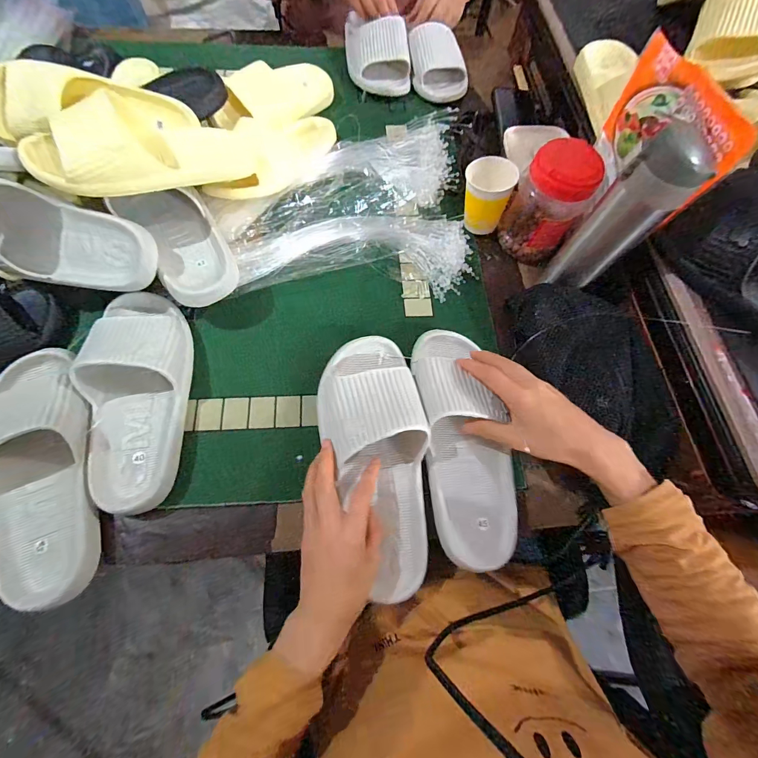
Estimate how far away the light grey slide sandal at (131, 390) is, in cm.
40.3
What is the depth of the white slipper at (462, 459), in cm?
40.0
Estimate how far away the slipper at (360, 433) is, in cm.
38.3
